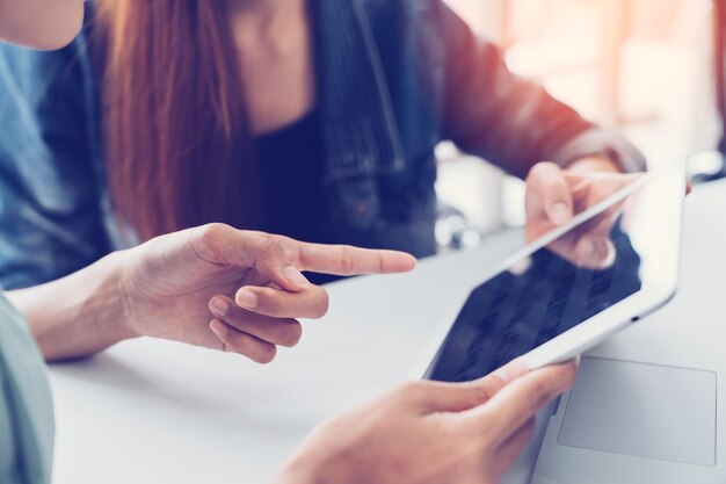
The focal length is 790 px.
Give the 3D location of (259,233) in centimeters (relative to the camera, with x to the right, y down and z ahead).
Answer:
(-7, -1, 57)

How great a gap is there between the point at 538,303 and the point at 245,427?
0.79 ft

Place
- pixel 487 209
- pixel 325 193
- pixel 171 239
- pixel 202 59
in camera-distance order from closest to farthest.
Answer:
1. pixel 171 239
2. pixel 202 59
3. pixel 325 193
4. pixel 487 209

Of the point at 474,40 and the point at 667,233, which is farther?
the point at 474,40

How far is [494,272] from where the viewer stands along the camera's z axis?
0.70 metres

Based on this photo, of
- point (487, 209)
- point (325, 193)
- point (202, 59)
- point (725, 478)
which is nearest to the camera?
point (725, 478)

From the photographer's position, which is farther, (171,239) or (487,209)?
(487,209)

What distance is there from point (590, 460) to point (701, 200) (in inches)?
19.9

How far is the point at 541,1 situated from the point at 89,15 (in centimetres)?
183

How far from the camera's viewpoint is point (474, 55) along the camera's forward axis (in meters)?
1.07

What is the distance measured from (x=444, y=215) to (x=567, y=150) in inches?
42.2

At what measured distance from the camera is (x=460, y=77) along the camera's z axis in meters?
1.08

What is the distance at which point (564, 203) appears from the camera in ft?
2.46

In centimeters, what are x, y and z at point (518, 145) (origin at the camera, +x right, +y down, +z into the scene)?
(20, -13, 104)

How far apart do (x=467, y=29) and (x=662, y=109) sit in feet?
6.03

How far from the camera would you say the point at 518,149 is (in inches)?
40.8

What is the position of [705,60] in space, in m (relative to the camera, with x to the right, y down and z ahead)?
(1.10, -0.58, 2.53)

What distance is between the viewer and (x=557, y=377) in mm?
467

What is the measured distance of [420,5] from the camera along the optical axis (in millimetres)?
1044

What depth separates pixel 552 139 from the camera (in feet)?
3.29

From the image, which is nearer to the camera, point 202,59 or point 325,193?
point 202,59

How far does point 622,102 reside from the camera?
2605 millimetres

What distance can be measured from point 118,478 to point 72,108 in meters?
0.51
